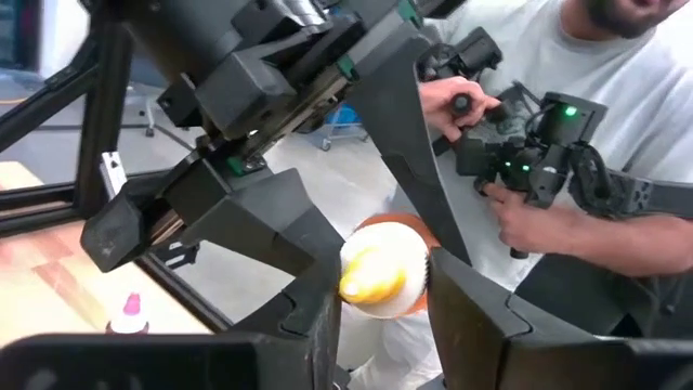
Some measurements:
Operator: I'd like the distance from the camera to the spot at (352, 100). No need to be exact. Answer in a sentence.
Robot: From the viewpoint of this photo, the spot at (352, 100) is 10 centimetres away.
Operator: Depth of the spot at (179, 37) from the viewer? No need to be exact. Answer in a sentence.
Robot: The spot at (179, 37) is at a depth of 10 centimetres.
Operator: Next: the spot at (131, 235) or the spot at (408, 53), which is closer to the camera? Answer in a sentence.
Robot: Of the spot at (131, 235) and the spot at (408, 53), the camera is closer to the spot at (408, 53).
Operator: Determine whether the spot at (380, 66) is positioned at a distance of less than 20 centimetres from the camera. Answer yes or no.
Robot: Yes.
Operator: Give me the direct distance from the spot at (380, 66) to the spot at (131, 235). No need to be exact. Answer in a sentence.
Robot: The Euclidean distance from the spot at (380, 66) to the spot at (131, 235) measures 10 centimetres.
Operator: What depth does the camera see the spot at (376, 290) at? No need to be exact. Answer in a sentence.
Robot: By my estimate, the spot at (376, 290) is 9 centimetres from the camera.
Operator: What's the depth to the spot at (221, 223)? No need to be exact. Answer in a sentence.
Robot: The estimated depth of the spot at (221, 223) from the camera is 12 centimetres.
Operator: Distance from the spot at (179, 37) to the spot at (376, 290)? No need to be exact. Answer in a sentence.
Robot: distance from the spot at (376, 290) to the spot at (179, 37) is roughly 9 centimetres
